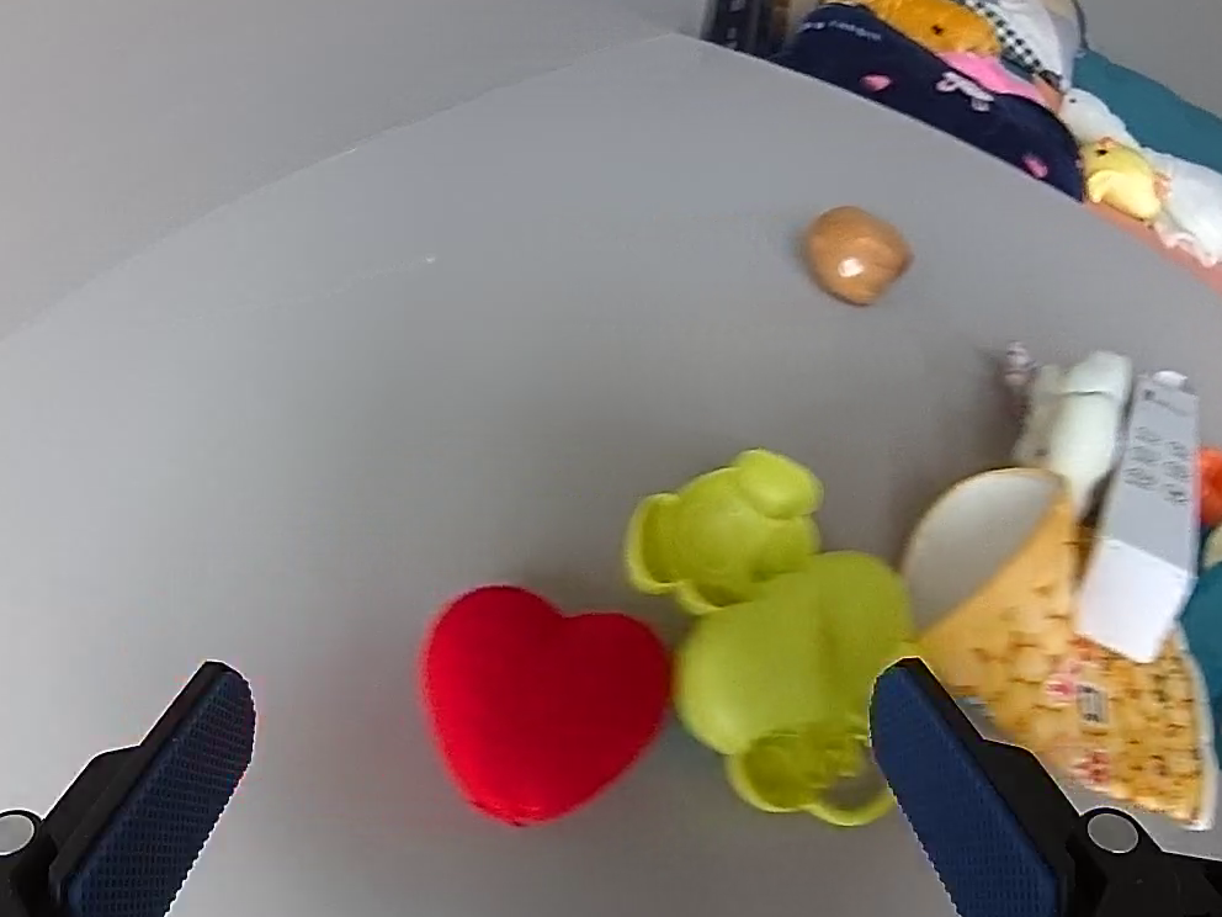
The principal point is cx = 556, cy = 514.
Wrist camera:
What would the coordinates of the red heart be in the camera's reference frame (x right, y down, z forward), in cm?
[-0.4, 4.1, 13.3]
